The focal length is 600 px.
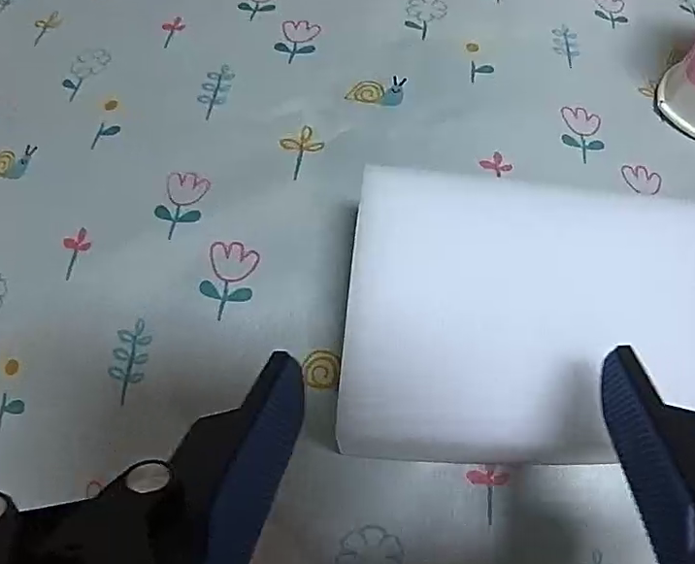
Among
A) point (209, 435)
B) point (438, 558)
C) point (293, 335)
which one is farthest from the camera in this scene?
point (293, 335)

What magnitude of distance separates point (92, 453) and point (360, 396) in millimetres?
79

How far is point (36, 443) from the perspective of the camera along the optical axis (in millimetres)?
148

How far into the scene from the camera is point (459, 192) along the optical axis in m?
0.143

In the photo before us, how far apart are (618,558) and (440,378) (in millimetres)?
72

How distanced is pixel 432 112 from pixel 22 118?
0.500 feet

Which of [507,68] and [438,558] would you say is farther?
[507,68]

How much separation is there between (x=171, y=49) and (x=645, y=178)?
17.9 centimetres

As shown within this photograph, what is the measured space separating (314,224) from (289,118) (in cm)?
4.2

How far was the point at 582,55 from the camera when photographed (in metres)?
0.206

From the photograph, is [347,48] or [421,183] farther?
[347,48]

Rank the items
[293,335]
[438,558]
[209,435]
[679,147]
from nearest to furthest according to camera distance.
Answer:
[209,435], [438,558], [293,335], [679,147]

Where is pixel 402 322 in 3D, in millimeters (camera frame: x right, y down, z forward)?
(12, 9, 131)

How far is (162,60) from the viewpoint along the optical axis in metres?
0.206

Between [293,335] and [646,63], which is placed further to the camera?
[646,63]

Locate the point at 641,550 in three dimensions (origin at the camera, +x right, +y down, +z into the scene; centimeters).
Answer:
(7.3, 7.4, 13.4)

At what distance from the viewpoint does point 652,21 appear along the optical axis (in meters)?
0.218

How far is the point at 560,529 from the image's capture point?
138 mm

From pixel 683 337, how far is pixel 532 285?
0.041 m

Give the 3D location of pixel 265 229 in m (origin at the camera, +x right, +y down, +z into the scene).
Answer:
(-0.024, -0.015, 0.175)

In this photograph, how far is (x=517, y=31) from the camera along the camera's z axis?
21.2cm

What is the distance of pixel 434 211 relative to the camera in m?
0.141

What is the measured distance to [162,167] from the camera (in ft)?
0.607
